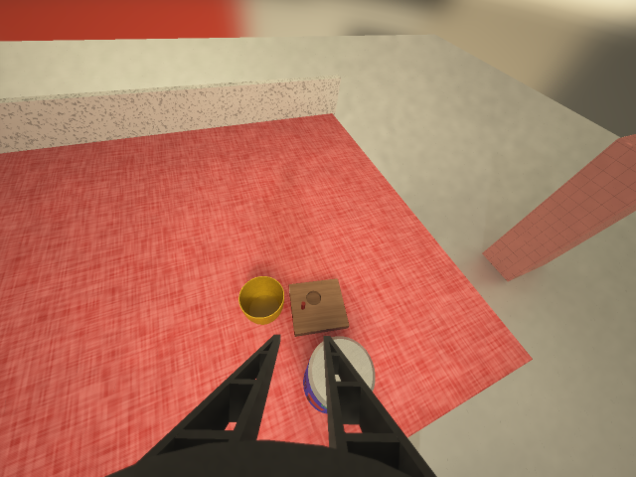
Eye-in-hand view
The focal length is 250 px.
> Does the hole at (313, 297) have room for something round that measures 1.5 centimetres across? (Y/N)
Y
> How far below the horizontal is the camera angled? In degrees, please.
54
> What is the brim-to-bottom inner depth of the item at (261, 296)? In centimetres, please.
5.2
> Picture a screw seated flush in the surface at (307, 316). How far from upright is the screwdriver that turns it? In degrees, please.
0
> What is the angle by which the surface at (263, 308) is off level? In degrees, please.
0
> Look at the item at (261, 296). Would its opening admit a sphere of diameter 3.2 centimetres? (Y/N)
Y
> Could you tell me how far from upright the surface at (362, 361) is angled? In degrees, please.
89
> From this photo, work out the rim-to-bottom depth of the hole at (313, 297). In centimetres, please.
0.8
